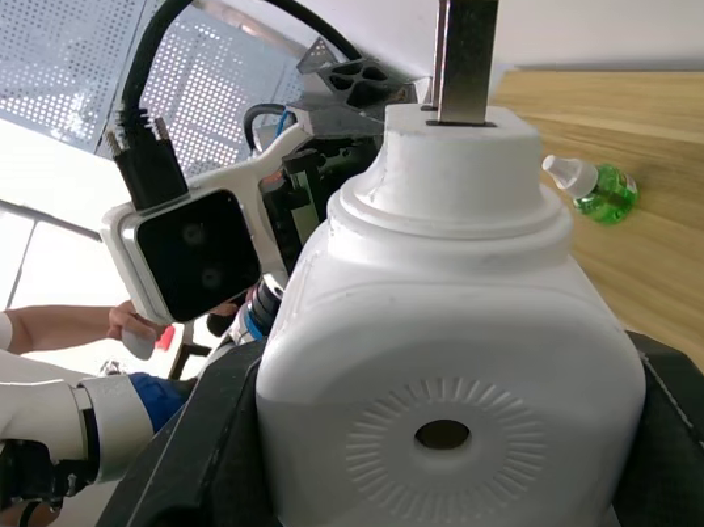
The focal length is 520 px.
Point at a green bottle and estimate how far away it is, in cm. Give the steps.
Pixel: (605, 194)
Endpoints: (574, 205), (599, 165)
Size in pixels = sqrt((599 - 574)^2 + (205 - 165)^2) = 47 px
Real size ≈ 3.6 cm
Depth = focal length * real size / size in pixels = 520 * 3.6 / 47 = 39.8 cm
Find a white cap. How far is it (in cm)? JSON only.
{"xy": [576, 177], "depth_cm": 39.5}
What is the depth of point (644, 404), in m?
0.075
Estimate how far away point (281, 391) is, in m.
0.070
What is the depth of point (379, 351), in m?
0.067
